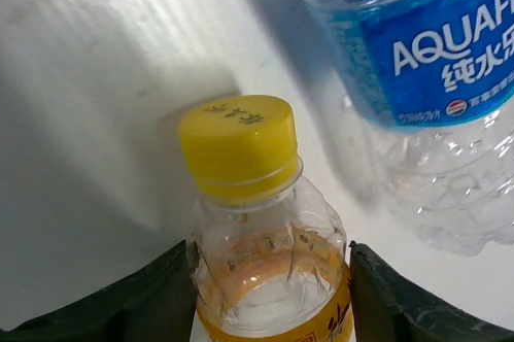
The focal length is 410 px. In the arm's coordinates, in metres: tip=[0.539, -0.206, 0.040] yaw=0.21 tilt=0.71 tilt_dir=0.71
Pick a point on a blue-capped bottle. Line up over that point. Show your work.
Blue-capped bottle: at (431, 34)
Spot straight below the gripper: (274, 251)
Gap right in the picture: about 0.019 m
Gap up in the picture: about 0.078 m
Picture right, in the arm's axes = (cos(yaw), sin(yaw)) = (cos(0.21), sin(0.21)) = (0.978, 0.208)
Picture up, in the arm's axes = (-sin(yaw), cos(yaw)) = (-0.208, 0.978)
Move = gap right * picture right + gap up * picture up = 0.019 * (0.978, 0.208) + 0.078 * (-0.208, 0.978) = (0.002, 0.080) m
New position = tip + move = (0.539, -0.206) + (0.002, 0.080) = (0.541, -0.126) m
Distance to move = sqrt(0.002^2 + 0.080^2) = 0.080 m
Lined up to begin with (within 0.02 m)? 0.080 >= 0.02, so no
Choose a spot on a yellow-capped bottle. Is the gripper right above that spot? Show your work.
Yellow-capped bottle: at (270, 276)
Spot straight below the gripper: (274, 251)
Gap right in the picture: about -0.018 m
Gap up in the picture: about 0.015 m (measured parallel to the ground, though from here the point appears below the landing spot)
Picture right, in the arm's axes = (cos(yaw), sin(yaw)) = (cos(0.21), sin(0.21)) = (0.978, 0.208)
Picture up, in the arm's axes = (-sin(yaw), cos(yaw)) = (-0.208, 0.978)
Move = gap right * picture right + gap up * picture up = -0.018 * (0.978, 0.208) + 0.015 * (-0.208, 0.978) = (-0.021, 0.011) m
New position = tip + move = (0.539, -0.206) + (-0.021, 0.011) = (0.518, -0.195) m
Distance to move = sqrt((-0.021)^2 + 0.011^2) = 0.024 m
Lined up (within 0.02 m)? 0.024 >= 0.02, so no
